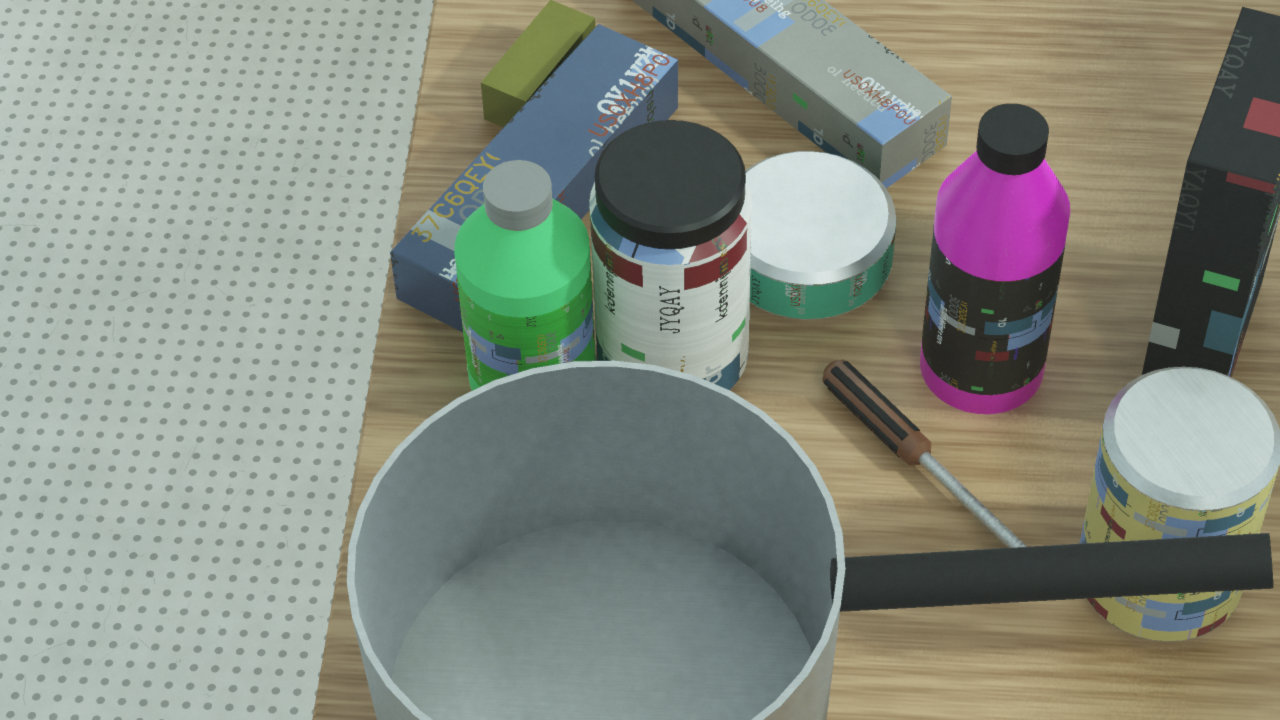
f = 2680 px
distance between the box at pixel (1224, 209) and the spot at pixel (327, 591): 1.1m.
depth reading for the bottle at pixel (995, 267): 1.2m.
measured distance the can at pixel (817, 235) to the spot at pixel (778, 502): 0.2m.
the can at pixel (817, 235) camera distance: 1.3m.
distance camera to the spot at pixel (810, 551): 1.1m.
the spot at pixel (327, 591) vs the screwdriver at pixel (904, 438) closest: The screwdriver at pixel (904, 438).
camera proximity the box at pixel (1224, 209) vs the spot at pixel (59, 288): The box at pixel (1224, 209).
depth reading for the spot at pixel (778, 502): 1.1m.
